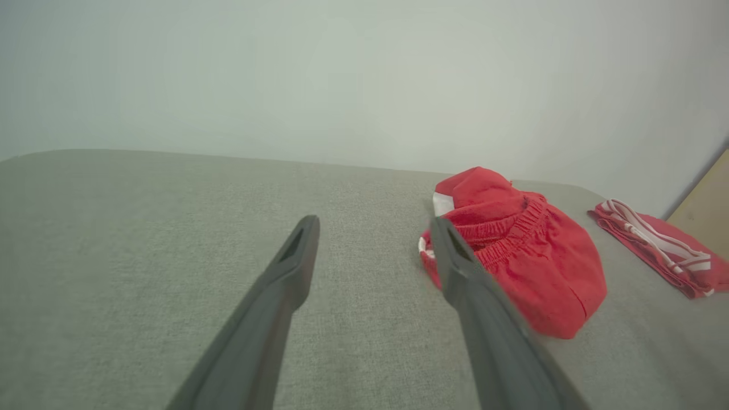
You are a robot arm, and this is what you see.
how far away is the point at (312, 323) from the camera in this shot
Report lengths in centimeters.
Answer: The point at (312, 323) sits about 20.1 centimeters away.
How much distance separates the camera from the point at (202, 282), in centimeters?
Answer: Estimated at 20.9 centimeters.
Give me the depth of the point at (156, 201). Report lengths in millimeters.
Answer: It's about 275 millimeters away.
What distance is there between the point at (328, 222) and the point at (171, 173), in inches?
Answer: Approximately 8.0 inches.
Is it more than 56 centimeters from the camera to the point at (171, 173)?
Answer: No
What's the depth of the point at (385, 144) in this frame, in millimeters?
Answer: Roughly 632 millimeters.
